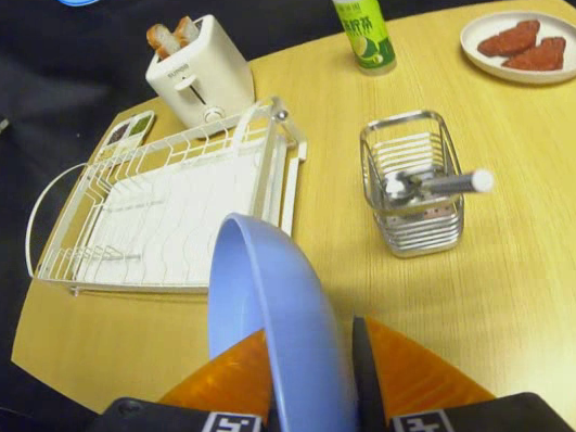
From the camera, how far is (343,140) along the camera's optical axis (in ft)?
1.423

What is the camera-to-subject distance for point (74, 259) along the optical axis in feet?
1.829

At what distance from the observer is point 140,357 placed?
1.255 ft

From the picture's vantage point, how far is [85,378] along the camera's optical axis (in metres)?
0.405

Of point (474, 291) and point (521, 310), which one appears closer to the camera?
point (521, 310)

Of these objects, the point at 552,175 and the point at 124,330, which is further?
the point at 124,330

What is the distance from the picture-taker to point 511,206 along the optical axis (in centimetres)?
28.3

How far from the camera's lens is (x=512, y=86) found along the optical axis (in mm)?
357

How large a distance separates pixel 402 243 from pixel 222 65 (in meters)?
0.393

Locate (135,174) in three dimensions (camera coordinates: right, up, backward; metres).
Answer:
(-0.290, 0.083, -0.622)

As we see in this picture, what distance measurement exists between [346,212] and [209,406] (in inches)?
12.14

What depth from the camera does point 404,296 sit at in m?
0.288

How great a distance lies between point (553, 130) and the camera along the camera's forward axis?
299 millimetres

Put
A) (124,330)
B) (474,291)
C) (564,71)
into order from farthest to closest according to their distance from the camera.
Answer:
(124,330) → (564,71) → (474,291)

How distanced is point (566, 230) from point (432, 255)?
129 millimetres

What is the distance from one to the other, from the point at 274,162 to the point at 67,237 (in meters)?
0.477

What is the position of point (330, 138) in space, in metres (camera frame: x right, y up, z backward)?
(0.054, 0.115, -0.446)

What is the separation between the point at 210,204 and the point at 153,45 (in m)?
0.318

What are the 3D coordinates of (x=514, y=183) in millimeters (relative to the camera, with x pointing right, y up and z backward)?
(219, 31, -293)

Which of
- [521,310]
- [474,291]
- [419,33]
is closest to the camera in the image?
[521,310]

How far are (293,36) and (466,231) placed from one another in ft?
2.047

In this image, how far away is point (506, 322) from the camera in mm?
231

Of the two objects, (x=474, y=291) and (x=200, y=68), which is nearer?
(x=474, y=291)
